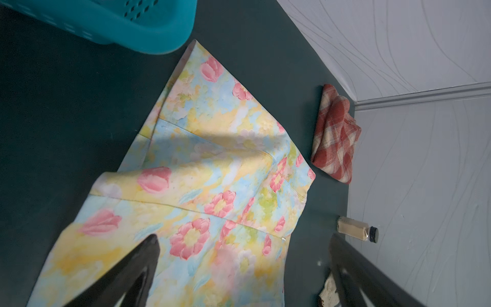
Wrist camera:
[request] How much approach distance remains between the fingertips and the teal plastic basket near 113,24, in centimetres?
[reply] around 4.8 cm
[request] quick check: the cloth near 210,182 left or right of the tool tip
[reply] left
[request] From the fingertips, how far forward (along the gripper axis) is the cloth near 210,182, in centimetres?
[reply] around 10.2 cm
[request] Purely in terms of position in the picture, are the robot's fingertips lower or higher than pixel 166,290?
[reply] higher
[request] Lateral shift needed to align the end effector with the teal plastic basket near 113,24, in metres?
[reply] 0.068 m to the left
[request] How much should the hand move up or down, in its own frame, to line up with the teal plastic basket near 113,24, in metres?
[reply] 0.102 m up
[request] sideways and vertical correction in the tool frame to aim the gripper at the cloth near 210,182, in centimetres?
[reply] 3.6 cm to the left / 3.5 cm down
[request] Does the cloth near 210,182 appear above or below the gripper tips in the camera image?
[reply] above
